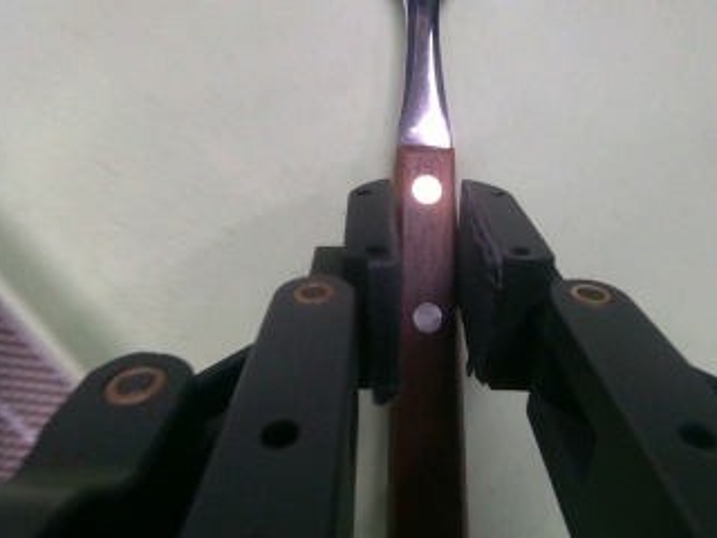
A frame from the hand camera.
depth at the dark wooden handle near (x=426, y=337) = 3.7 in
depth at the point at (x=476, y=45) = 4.8 in
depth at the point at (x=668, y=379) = 2.3 in
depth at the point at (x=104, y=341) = 4.1 in
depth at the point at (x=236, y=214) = 4.4 in
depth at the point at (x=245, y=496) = 1.9 in
